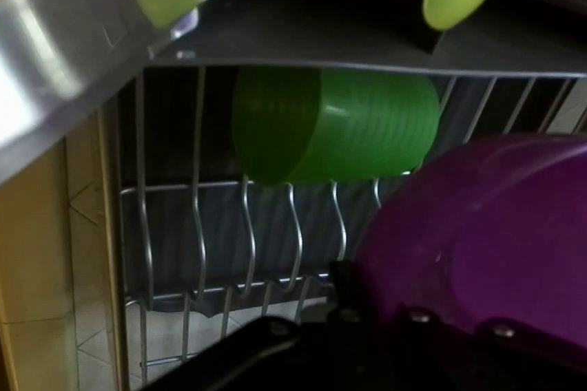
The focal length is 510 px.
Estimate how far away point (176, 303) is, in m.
0.359
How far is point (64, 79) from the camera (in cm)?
10.2
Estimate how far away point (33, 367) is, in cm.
42.6
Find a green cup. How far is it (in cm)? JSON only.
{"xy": [337, 124], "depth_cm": 20.8}
